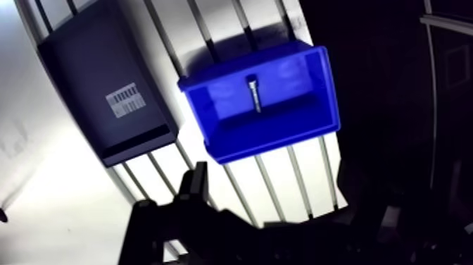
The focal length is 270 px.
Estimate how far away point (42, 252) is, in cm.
51.7
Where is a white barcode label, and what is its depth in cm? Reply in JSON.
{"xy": [125, 100], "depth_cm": 35.2}
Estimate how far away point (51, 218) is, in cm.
45.9
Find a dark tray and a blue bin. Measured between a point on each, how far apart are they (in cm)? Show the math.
Dark tray: pixel (94, 62), depth ≈ 32.6 cm
Blue bin: pixel (288, 71), depth ≈ 34.0 cm
Difference across the image ≈ 26.0 cm
Depth difference = 34.0 - 32.6 = 1.4 cm
Total distance = √(difference across the image² + depth difference²) = √(26.0² + 1.4²) = 26.0 cm
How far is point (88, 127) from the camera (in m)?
0.37
